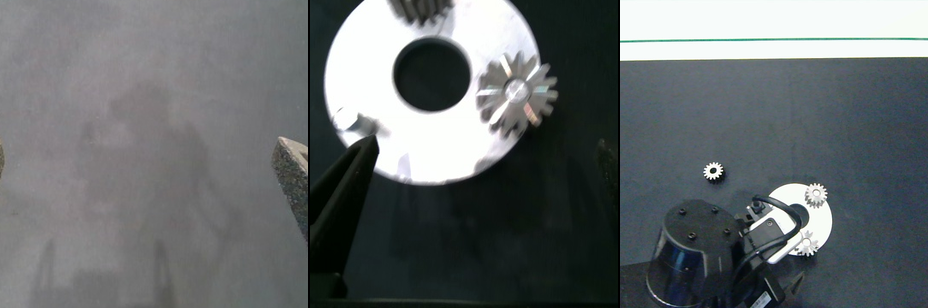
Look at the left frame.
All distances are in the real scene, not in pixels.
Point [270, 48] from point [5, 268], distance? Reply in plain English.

Around 36.2 centimeters, point to point.

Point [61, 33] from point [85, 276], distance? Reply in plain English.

Around 25.5 centimeters, point to point.

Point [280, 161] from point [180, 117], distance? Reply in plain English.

Around 25.9 centimeters, point to point.

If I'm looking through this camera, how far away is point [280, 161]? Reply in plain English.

The camera is 12.8 centimeters from point [280, 161].

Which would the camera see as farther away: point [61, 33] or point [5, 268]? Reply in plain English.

I'd go with point [61, 33].

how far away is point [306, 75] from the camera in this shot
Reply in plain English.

Roughly 42.3 centimeters.

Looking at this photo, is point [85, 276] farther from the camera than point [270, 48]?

No

